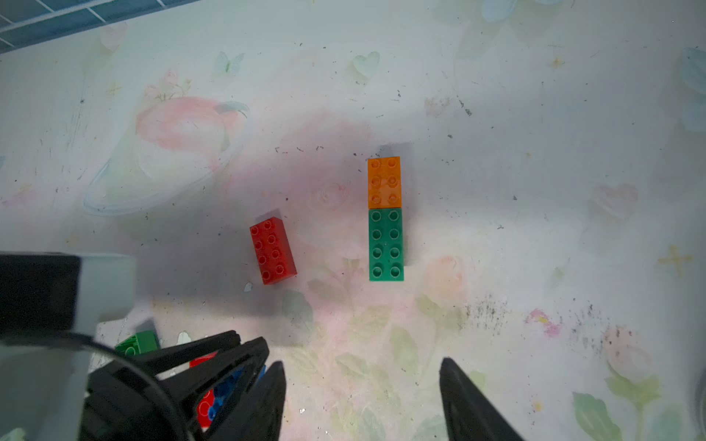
Measuring in pixels up from the bottom edge of the photo, is the orange brick @ (x=383, y=167) at a lesser height than the red lego brick @ (x=270, y=242)?
no
If the photo were rotated 90 degrees counterclockwise, would the orange brick @ (x=383, y=167) appear above or below the red lego brick @ (x=270, y=242)?
above
In the picture, if the red lego brick @ (x=270, y=242) slid a little to the right, would the sideways gap between the red lego brick @ (x=270, y=242) and the orange brick @ (x=383, y=167) widen?
no
If a horizontal line sweeps down the photo from its top edge, which would it touch first, the red lego brick @ (x=270, y=242) or the orange brick @ (x=383, y=167)?
the orange brick
